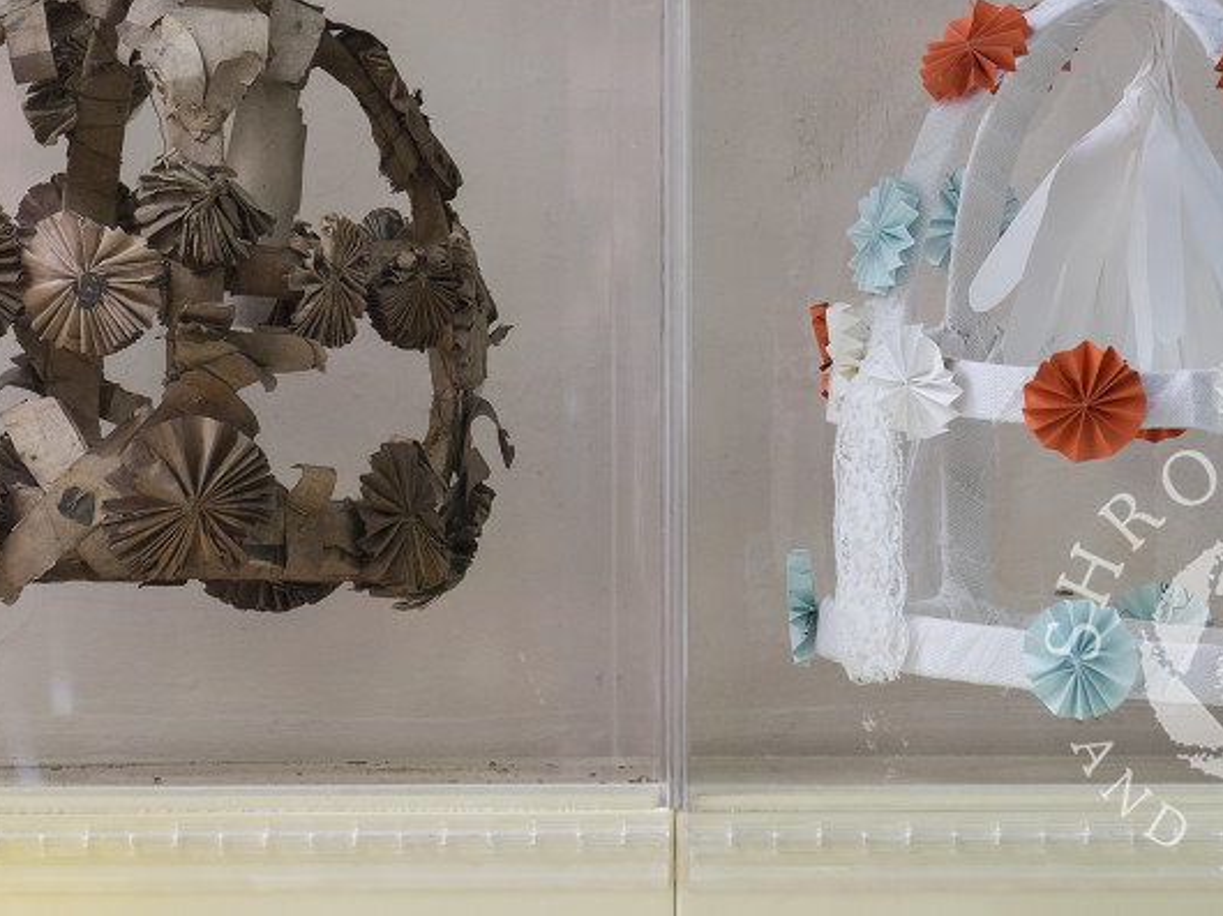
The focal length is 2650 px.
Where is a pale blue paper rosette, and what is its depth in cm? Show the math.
Position in the image: (1081, 658)
Edges: (1053, 603), (1108, 711)
Apparent size = √((1108 - 1053)² + (711 - 603)²) = 121 px
Physical size ≈ 5.8 cm
Distance from the camera = focal length · physical size / apparent size = 2650 · 5.8 / 121 = 127.0 cm
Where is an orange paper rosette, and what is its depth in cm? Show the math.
Position in the image: (1085, 402)
Edges: (1025, 414), (1145, 391)
Apparent size = √((1145 - 1025)² + (414 - 391)²) = 122 px
Physical size ≈ 5.7 cm
Distance from the camera = focal length · physical size / apparent size = 2650 · 5.7 / 122 = 123.8 cm
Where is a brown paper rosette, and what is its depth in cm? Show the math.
Position in the image: (190, 499)
Edges: (128, 566), (248, 439)
Apparent size = √((248 - 128)² + (566 - 439)²) = 175 px
Physical size ≈ 8.4 cm
Distance from the camera = focal length · physical size / apparent size = 2650 · 8.4 / 175 = 127.2 cm
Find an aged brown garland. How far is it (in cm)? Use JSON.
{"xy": [107, 301], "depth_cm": 126.7}
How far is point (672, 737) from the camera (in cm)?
140.0
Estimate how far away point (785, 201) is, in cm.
140.4
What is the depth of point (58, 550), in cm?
128.8
